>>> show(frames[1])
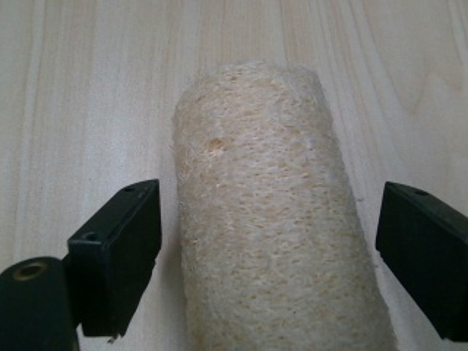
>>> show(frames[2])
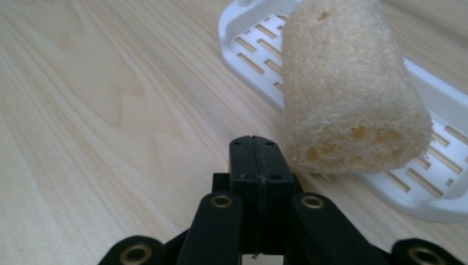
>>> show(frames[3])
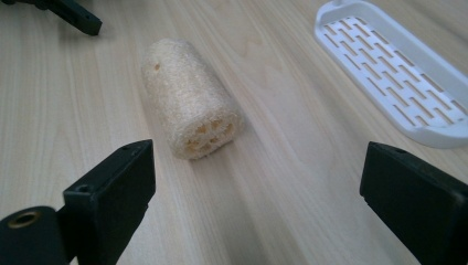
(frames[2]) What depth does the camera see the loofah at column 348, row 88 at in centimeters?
9.1 centimetres

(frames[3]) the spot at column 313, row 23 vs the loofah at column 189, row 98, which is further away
the spot at column 313, row 23

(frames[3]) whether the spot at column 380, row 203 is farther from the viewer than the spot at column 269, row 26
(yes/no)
no

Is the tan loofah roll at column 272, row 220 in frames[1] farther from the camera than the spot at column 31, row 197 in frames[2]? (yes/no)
no

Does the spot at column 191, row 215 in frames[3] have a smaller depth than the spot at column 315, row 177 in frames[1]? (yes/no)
no

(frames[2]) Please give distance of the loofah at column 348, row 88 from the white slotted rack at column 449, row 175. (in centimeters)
8.2 centimetres

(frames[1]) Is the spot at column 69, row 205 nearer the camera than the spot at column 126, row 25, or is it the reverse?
the spot at column 69, row 205

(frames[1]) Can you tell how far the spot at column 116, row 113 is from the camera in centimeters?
12.7 centimetres

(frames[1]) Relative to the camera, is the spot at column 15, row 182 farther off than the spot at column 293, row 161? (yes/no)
yes

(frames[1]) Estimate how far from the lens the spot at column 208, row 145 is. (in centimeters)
7.8 centimetres

